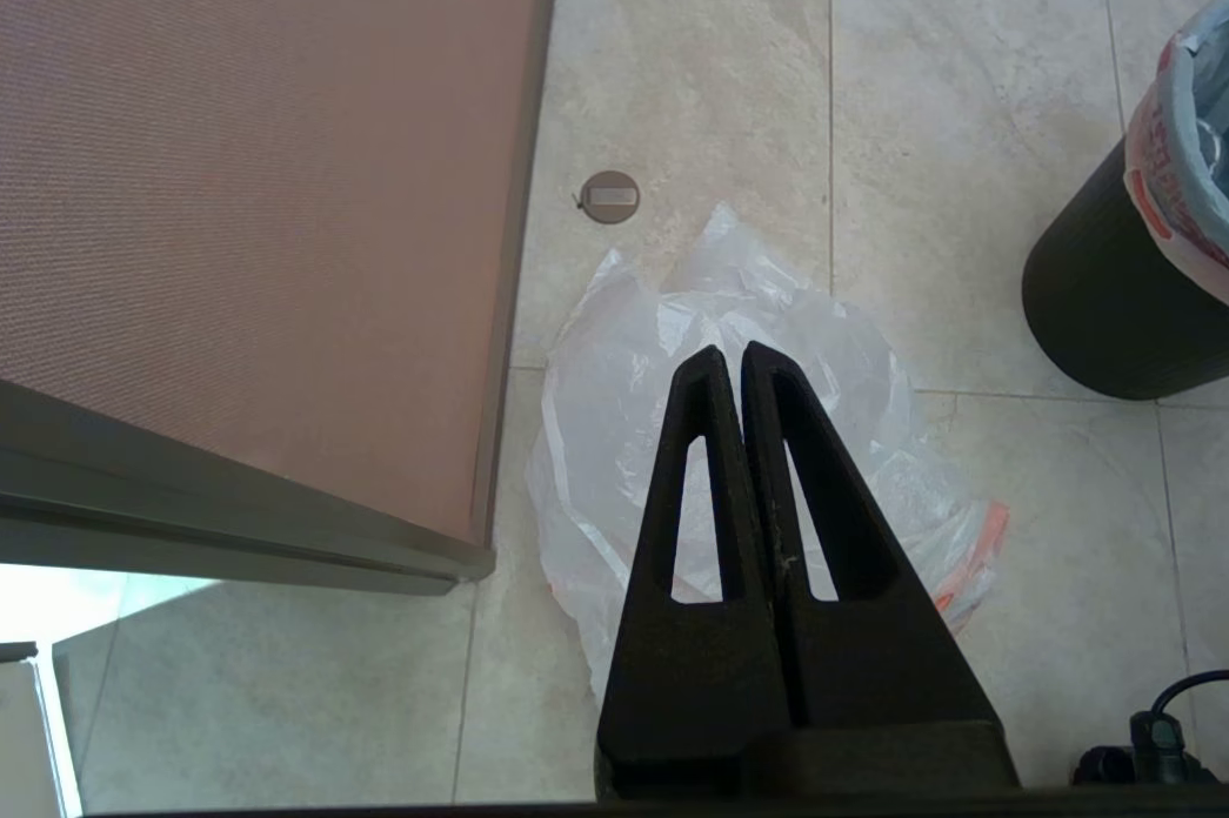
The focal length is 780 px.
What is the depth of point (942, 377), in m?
0.74
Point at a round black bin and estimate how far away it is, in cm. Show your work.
Position in the image: (1106, 314)
Edge pixels: (1055, 218), (1216, 380)
Span in the image = √((1216 - 1055)² + (380 - 218)²) = 228 px
Real span ≈ 19.2 cm
Distance from the camera = focal length · real span / span in the image = 780 · 19.2 / 228 = 65.7 cm
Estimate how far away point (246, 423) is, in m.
0.28
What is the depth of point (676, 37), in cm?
86.4
